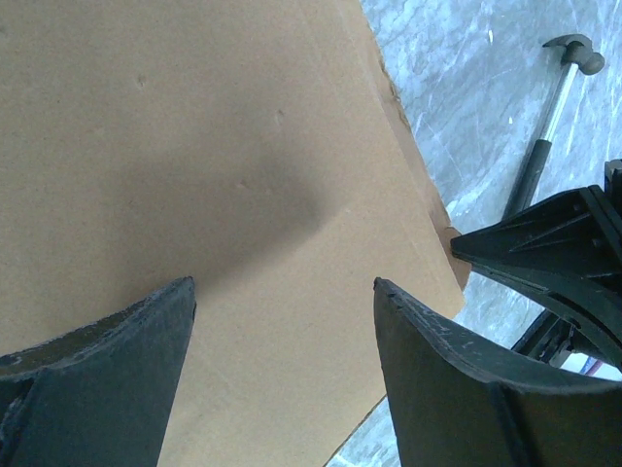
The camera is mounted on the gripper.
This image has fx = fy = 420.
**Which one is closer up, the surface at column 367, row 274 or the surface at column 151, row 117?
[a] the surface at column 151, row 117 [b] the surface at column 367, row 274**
a

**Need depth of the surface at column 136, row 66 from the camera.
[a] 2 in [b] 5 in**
b

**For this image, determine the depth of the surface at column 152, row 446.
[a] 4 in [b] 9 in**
a

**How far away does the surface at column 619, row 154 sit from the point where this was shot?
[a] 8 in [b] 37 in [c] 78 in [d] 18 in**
d

